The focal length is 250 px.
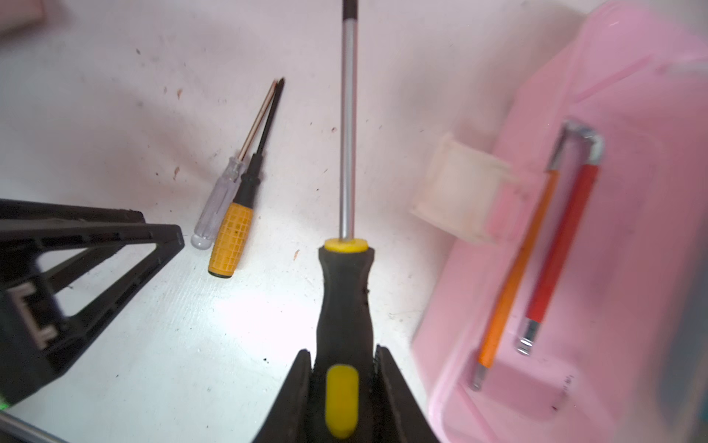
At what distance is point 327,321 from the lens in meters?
0.08

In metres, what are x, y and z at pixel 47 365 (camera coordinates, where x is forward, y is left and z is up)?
(0.104, 0.124, -0.057)

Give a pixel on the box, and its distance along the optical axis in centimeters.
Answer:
[613, 96], 19.0 centimeters

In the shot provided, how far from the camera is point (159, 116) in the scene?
21.7 centimetres

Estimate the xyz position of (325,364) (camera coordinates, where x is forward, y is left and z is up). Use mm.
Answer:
(77, 4, -42)

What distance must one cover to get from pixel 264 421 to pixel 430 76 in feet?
0.81

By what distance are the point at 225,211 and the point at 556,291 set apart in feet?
0.95

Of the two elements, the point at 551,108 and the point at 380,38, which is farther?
the point at 380,38

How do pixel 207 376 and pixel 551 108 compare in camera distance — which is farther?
pixel 207 376

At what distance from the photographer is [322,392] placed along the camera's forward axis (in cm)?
7.3

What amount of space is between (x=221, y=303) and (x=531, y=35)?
349 millimetres

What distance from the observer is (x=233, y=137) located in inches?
8.52

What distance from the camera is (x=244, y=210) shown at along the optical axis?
0.20 m

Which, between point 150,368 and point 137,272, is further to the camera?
point 150,368

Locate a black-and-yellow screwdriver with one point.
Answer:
(345, 299)

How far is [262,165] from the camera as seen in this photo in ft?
0.71

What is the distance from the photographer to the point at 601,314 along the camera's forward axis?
21.4cm

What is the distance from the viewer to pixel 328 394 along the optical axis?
7.1cm

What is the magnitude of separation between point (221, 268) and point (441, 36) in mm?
262

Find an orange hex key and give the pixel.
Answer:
[517, 268]
